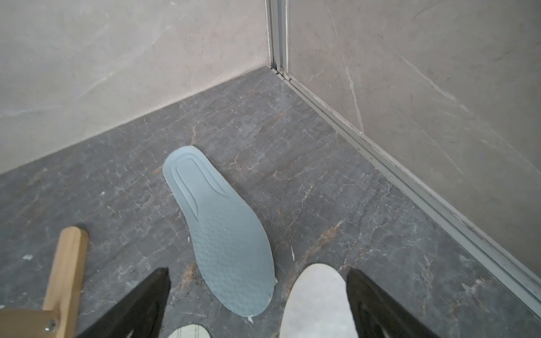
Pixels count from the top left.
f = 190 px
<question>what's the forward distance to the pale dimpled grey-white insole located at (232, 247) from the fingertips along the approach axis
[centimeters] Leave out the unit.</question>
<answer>10.0</answer>
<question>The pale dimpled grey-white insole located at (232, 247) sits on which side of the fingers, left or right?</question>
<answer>left</answer>
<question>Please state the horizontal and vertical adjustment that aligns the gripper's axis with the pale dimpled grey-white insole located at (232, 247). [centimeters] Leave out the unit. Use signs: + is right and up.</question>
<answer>(-3.5, -8.9)</answer>
